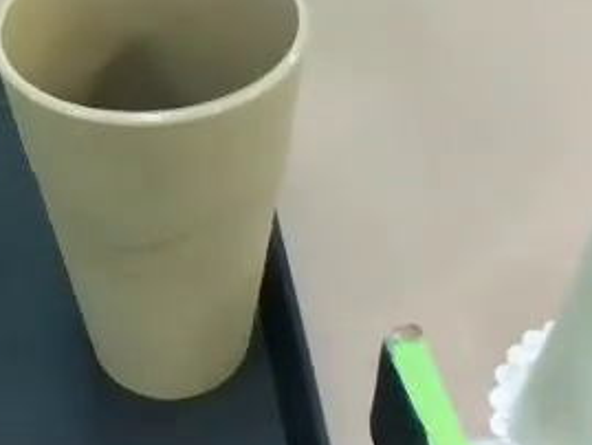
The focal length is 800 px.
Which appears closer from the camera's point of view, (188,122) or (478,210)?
(188,122)

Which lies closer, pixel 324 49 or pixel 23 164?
pixel 23 164

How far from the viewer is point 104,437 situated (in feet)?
0.95

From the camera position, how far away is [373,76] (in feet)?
1.46

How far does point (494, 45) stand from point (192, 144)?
0.33 metres

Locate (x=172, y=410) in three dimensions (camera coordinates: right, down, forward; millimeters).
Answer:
(-45, 73, 299)

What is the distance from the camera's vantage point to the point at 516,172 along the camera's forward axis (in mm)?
402

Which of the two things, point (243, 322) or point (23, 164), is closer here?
point (243, 322)

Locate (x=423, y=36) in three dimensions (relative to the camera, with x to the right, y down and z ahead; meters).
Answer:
(0.079, -0.110, 0.473)

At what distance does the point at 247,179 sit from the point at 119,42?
73 mm

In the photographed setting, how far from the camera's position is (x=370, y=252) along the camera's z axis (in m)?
0.36

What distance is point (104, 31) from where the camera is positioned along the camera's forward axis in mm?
241

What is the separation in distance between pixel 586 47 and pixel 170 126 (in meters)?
0.38

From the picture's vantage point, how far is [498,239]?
0.37 m

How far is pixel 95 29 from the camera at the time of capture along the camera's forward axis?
23.8 cm

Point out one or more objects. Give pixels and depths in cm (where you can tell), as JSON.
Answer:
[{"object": "tan cup", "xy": [152, 161], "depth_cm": 18.8}, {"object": "coaster", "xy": [518, 373]}]

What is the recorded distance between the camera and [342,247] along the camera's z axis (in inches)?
14.33

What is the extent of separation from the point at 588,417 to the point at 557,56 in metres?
0.28
